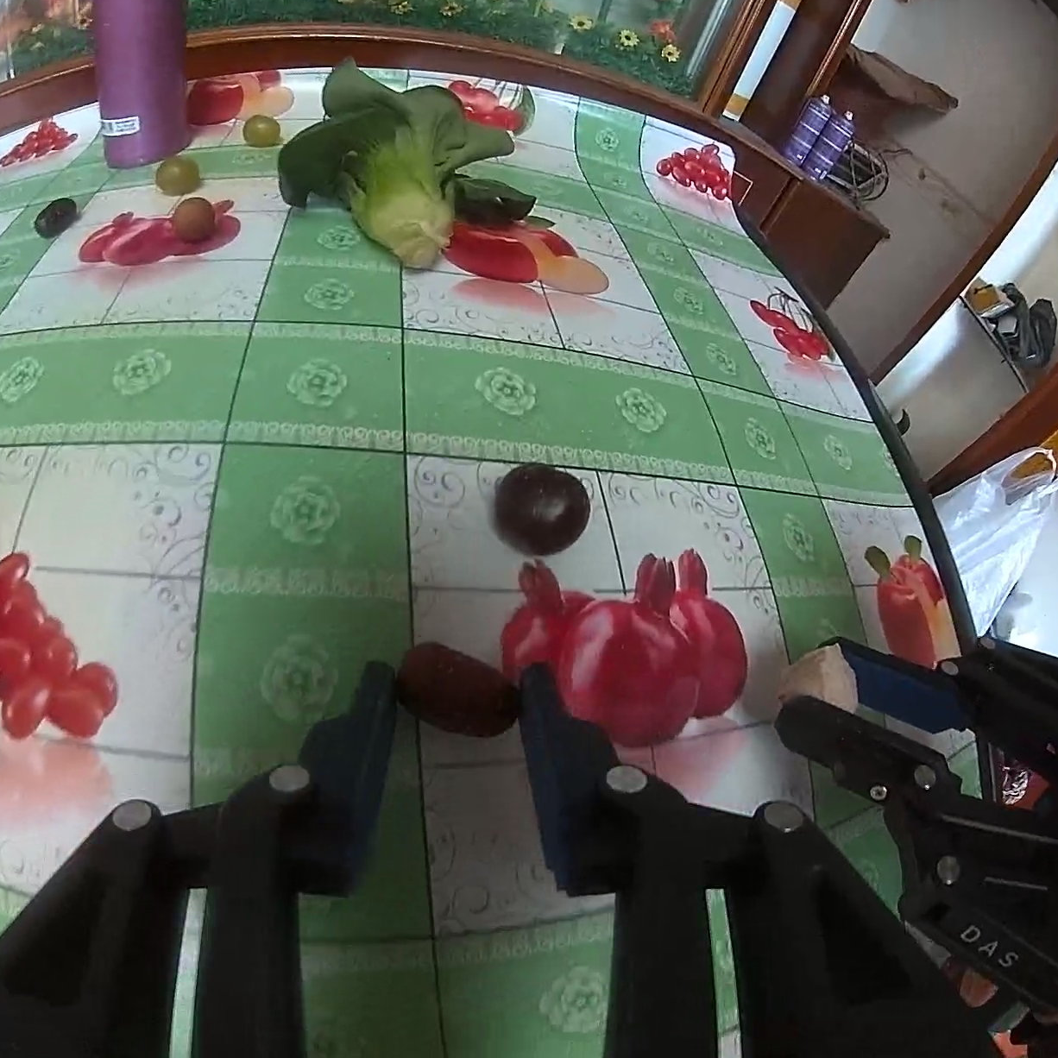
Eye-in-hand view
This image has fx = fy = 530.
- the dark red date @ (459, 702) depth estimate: 11.6 centimetres
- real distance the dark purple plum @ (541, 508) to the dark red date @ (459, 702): 6.0 centimetres
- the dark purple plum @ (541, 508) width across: 2.9 centimetres
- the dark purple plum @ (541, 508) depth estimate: 14.7 centimetres
